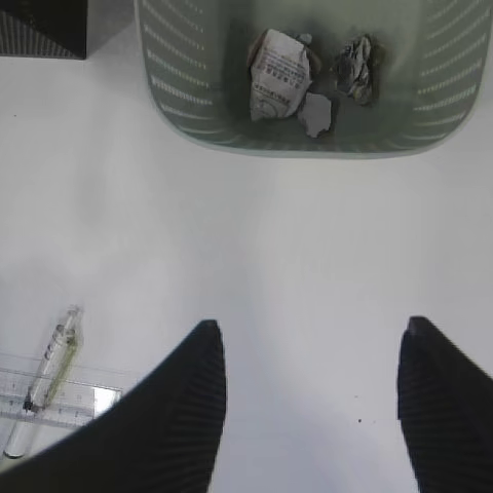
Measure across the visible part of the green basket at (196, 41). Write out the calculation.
True size ≈ 14.6 cm
Edges: (147, 78), (481, 78)
Size in the image = 481 - 147 = 334 px
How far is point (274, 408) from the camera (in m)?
0.317
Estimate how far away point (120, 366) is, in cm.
31.5
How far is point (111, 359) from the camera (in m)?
0.315
